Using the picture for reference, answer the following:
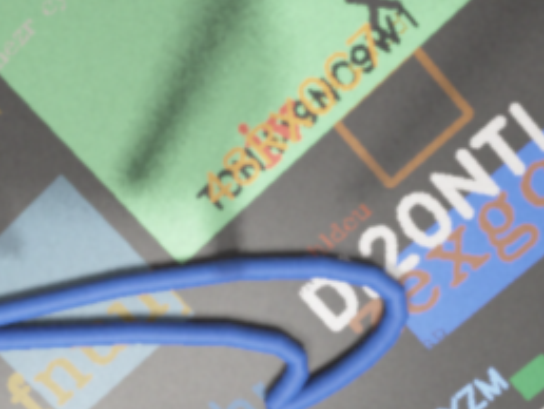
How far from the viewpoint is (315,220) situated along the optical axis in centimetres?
15.2

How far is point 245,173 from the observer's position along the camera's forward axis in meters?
0.148

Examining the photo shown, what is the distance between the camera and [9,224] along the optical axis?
0.463 ft

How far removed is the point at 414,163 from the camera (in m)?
0.154

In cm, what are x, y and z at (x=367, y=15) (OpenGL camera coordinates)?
(2.3, 4.7, -15.0)

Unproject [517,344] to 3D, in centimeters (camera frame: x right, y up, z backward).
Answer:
(6.7, -3.9, -16.2)

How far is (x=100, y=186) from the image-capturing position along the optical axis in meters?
0.144

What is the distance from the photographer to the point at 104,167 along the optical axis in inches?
5.64

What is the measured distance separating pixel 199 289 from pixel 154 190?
30mm

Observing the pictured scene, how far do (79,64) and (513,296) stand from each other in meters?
0.132

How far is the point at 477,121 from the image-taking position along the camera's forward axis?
155 mm

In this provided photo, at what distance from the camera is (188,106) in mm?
145

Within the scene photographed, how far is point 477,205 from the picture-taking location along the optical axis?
15.7 cm

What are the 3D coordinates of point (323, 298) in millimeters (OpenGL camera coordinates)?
(14, -26, -154)
